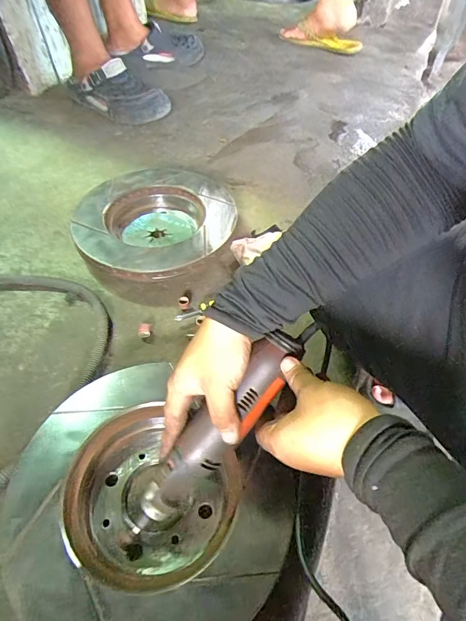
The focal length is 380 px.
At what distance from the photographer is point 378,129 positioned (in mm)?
905

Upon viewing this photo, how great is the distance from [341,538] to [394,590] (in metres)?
0.090

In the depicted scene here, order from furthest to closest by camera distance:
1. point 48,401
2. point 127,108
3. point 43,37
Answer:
point 43,37 → point 127,108 → point 48,401

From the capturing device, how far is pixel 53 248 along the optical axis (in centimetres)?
62.2

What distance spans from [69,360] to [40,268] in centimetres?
18.8

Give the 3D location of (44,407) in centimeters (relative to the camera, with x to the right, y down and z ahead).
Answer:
(-21.9, 11.3, 44.0)

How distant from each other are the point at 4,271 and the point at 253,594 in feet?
1.759

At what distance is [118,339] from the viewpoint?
1.651 ft

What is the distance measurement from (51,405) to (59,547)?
0.168 metres

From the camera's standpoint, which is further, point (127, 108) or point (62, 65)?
point (62, 65)

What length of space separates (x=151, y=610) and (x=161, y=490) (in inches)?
3.28

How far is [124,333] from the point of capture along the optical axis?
20.08 inches

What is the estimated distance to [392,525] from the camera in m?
0.206

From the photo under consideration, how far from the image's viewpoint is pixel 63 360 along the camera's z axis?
47.8 cm

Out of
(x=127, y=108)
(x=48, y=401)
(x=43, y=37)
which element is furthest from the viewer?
(x=43, y=37)

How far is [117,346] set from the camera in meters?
0.496

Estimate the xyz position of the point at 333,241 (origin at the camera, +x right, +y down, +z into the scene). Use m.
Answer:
(0.083, -0.057, 0.313)

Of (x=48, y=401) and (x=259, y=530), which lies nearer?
(x=259, y=530)

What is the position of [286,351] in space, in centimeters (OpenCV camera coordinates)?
(4.7, 3.6, 33.4)

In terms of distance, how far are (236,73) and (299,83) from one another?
0.183 m

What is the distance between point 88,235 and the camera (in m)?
0.565

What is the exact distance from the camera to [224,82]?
1044 millimetres

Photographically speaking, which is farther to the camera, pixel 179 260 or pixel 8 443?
pixel 179 260
